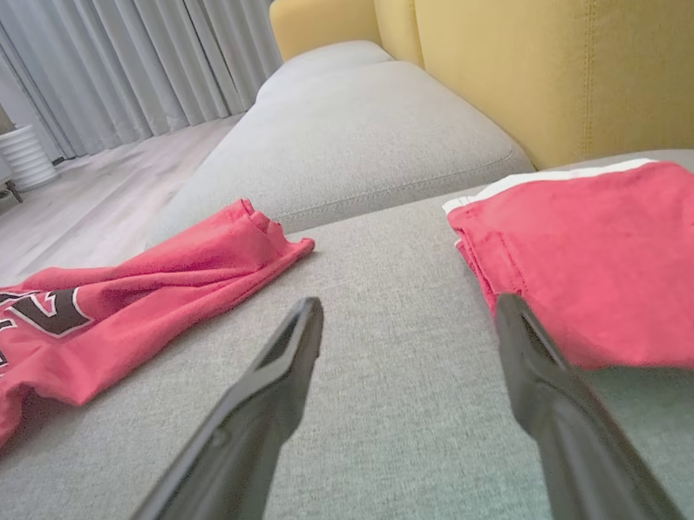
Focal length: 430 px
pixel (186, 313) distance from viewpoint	28.0 centimeters
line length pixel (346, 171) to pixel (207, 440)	53.8 centimeters
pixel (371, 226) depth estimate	37.1 centimeters
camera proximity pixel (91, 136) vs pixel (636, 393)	Pixel (636, 393)
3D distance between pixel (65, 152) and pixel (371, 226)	405.4 centimeters
